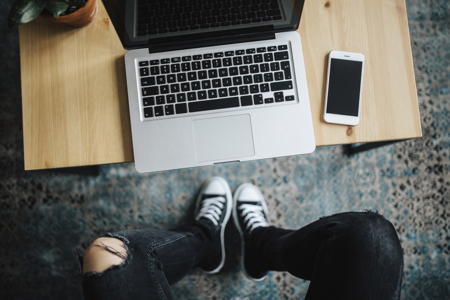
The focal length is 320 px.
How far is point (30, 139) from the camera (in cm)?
58.9
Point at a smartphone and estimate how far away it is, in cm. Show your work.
Location: (344, 87)
Opposite edges: (341, 123), (346, 51)
Apparent span = sqrt((346 - 341)^2 + (123 - 51)^2) = 72 px
Real span ≈ 13.2 cm
Depth = focal length * real span / apparent span = 320 * 13.2 / 72 = 58.7 cm
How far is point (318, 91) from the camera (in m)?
0.597
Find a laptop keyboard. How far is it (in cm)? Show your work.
Location: (216, 81)
Opposite edges: (141, 89), (292, 73)
Apparent span = sqrt((292 - 141)^2 + (89 - 73)^2) = 152 px
Real span ≈ 27.4 cm
Depth = focal length * real span / apparent span = 320 * 27.4 / 152 = 57.7 cm
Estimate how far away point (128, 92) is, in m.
0.583
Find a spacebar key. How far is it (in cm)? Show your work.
Location: (213, 104)
Opposite edges: (189, 107), (238, 101)
Apparent span = sqrt((238 - 189)^2 + (107 - 101)^2) = 49 px
Real span ≈ 8.9 cm
Depth = focal length * real span / apparent span = 320 * 8.9 / 49 = 58.1 cm
